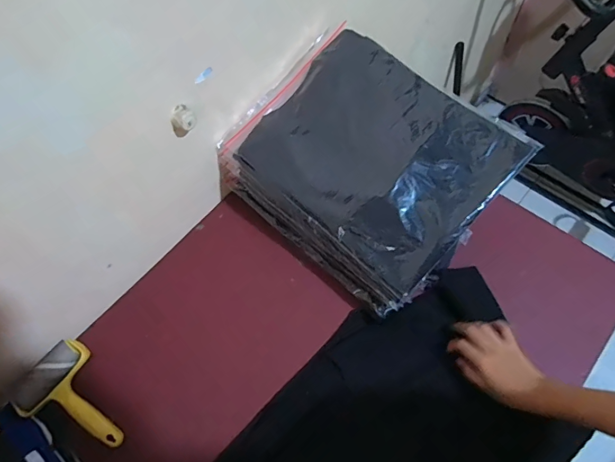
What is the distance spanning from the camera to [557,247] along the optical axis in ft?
2.263

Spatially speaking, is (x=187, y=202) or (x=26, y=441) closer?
(x=26, y=441)

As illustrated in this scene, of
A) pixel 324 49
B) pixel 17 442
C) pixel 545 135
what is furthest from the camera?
pixel 545 135

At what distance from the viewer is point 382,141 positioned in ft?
2.022

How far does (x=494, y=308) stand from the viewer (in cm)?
65.4

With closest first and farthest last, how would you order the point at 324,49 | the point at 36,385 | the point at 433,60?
the point at 36,385 < the point at 324,49 < the point at 433,60

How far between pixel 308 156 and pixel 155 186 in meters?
0.266

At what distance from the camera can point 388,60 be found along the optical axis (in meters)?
0.649

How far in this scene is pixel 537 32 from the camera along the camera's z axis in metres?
1.597

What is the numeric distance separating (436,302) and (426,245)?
14.4cm

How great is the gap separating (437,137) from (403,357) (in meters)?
0.341

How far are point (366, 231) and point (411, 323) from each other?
0.183 m

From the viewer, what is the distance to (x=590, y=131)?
1.391 metres

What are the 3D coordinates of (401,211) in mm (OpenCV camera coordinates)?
(132, -28, 580)

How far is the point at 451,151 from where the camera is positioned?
58.6 cm

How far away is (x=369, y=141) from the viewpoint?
0.620m

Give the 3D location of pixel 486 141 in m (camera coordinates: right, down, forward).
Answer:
(0.255, -0.128, 0.587)

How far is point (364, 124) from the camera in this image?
627mm

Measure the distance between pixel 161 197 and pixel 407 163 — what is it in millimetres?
403

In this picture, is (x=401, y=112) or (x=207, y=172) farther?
(x=207, y=172)

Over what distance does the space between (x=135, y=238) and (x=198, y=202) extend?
0.121 m

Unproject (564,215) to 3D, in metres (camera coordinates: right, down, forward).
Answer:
(1.036, -0.061, 1.656)
